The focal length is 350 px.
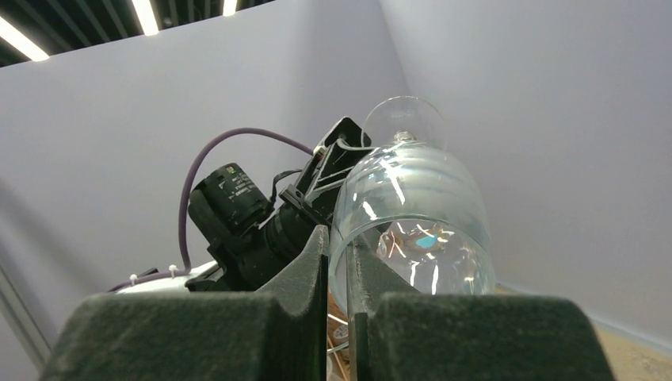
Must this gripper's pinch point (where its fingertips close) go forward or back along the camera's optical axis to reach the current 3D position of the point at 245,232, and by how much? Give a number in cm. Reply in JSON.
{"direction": "forward", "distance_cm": 16.4}

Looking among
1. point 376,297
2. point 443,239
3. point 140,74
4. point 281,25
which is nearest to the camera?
point 376,297

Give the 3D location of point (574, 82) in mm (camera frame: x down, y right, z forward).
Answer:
(-188, 386, 566)

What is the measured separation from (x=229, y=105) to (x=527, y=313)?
875 millimetres

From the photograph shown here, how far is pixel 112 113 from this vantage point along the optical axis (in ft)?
2.457

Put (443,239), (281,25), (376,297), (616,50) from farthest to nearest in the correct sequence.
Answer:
(281,25) → (616,50) → (443,239) → (376,297)

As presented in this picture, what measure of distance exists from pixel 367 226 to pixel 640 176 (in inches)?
24.45

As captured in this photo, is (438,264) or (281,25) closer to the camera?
(438,264)

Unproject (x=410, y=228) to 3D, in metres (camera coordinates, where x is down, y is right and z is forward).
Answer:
(0.013, 0.026, 0.135)

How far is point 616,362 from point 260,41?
0.988m

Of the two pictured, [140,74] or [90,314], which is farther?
[140,74]

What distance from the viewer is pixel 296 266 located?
0.320ft

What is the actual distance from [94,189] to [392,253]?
2.743ft

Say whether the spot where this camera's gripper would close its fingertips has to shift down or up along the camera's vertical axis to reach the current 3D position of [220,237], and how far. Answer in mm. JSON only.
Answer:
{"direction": "down", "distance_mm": 23}

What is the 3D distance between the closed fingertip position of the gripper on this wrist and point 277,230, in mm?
155

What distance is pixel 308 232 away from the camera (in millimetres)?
276

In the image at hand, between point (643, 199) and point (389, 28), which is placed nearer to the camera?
point (643, 199)

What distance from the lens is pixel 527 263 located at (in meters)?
0.839

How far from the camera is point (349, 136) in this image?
0.353 m

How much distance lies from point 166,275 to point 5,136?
585mm

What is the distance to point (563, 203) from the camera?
26.83 inches

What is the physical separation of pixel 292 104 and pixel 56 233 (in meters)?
0.600

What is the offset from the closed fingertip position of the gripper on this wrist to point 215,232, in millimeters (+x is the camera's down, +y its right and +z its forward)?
(18, -117, 169)

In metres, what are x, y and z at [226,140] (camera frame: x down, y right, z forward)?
(-0.134, -0.282, 0.832)

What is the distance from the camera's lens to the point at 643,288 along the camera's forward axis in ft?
1.978

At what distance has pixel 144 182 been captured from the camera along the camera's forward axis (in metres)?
0.782

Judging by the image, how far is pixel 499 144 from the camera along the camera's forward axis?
768mm
